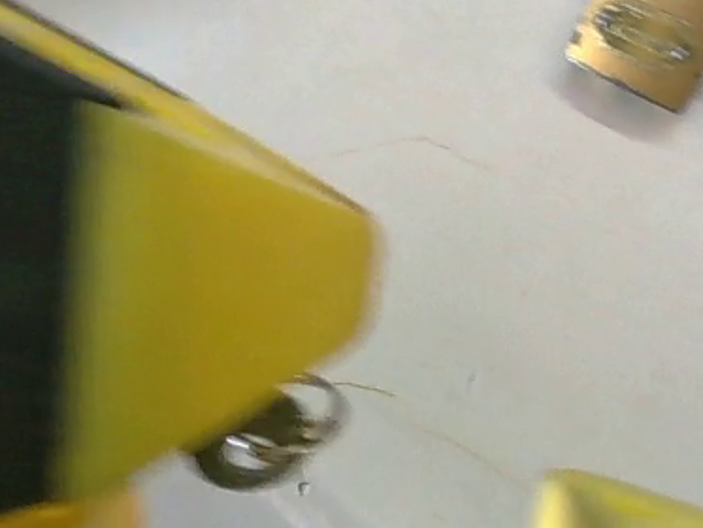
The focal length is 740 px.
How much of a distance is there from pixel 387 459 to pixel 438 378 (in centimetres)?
2.3

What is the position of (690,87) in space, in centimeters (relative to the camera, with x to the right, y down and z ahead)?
(7.4, -3.8, 16.2)

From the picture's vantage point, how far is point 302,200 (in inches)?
2.90

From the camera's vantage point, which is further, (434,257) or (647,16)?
(434,257)

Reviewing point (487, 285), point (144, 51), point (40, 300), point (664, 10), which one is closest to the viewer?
point (40, 300)

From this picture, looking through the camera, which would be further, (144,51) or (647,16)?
(144,51)

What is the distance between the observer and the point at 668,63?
0.162 m

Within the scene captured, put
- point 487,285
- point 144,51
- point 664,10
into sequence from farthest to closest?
point 144,51
point 487,285
point 664,10

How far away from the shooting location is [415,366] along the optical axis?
0.184 m

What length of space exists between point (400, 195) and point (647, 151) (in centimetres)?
6.0

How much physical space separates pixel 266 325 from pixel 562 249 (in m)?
0.119

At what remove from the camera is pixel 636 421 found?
0.165 metres

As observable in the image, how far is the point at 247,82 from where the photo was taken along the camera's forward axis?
216mm

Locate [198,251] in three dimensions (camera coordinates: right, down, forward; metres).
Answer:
(-0.013, -0.001, 0.065)

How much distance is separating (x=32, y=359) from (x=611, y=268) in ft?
0.465

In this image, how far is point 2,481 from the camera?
0.063 m

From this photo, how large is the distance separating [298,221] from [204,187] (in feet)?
0.043

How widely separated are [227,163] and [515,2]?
0.492 feet

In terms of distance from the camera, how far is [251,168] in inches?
2.75

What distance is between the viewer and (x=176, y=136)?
0.061 meters

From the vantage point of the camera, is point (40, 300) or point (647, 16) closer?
point (40, 300)

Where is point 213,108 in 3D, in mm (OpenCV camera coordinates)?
(-41, -46, 218)

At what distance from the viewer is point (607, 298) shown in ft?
0.563
